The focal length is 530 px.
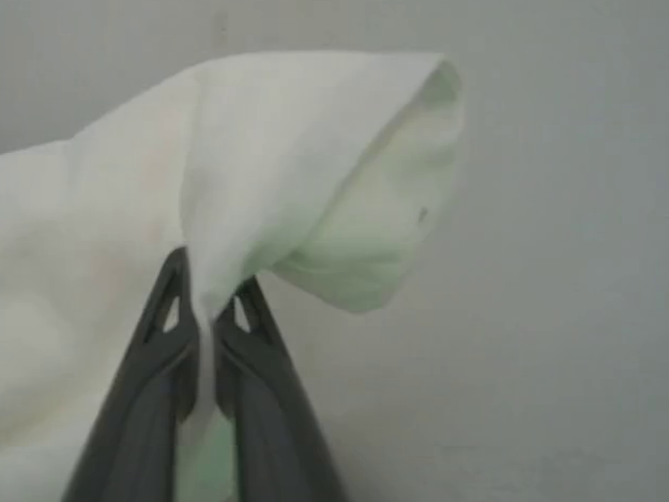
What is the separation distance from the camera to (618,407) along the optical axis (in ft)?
0.886

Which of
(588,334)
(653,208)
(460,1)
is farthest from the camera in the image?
(588,334)

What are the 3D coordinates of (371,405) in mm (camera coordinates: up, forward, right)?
(-85, 317, 18)

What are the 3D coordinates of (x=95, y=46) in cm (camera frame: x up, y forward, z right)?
(9.0, 21.3, -10.4)

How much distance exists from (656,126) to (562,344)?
0.335 ft

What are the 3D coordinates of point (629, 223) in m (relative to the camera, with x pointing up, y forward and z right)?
(0.011, 0.214, 0.102)

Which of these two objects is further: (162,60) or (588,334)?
(588,334)

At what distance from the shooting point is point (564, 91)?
19.0cm

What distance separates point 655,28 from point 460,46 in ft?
0.175

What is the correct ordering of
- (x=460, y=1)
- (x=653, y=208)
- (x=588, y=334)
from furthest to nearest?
(x=588, y=334)
(x=653, y=208)
(x=460, y=1)

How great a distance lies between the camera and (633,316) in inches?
9.41

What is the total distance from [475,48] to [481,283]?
10.1 centimetres

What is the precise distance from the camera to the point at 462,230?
232 mm

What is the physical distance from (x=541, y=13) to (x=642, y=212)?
0.080 metres

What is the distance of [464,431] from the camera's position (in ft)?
1.017

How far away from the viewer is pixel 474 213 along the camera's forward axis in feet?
0.740

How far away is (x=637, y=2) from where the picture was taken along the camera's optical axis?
170 millimetres

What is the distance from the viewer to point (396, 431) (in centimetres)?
32.5

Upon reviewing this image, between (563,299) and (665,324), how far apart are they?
3.6 cm

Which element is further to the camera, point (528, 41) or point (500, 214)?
point (500, 214)

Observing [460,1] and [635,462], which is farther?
[635,462]

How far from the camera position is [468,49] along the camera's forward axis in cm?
18.6

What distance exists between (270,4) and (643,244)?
0.160 metres
